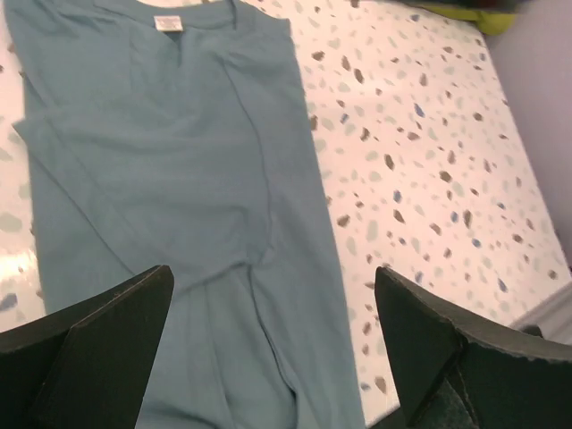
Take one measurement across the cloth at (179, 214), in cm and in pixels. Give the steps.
Physical span ≈ 26.8 cm
Edge pixels: (37, 238), (321, 191)
Span in the image = sqrt((321 - 37)^2 + (238 - 191)^2) = 288 px
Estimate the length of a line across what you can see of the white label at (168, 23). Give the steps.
Physical span ≈ 2.5 cm
Edge pixels: (156, 24), (181, 23)
Span in the image = sqrt((181 - 156)^2 + (24 - 23)^2) = 25 px
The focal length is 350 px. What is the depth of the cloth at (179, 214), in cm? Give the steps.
Distance from the camera = focal length * physical span / span in the image = 350 * 26.8 / 288 = 32.6 cm
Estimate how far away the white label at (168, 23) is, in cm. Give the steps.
Distance from the camera = focal length * physical span / span in the image = 350 * 2.5 / 25 = 35.0 cm
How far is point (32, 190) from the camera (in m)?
0.28
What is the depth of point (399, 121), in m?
0.47
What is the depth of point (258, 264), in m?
0.35
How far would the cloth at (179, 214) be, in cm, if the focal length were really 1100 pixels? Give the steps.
Distance from the camera = focal length * physical span / span in the image = 1100 * 26.8 / 288 = 102.4 cm
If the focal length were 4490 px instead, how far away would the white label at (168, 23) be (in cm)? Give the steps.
Distance from the camera = focal length * physical span / span in the image = 4490 * 2.5 / 25 = 449.0 cm
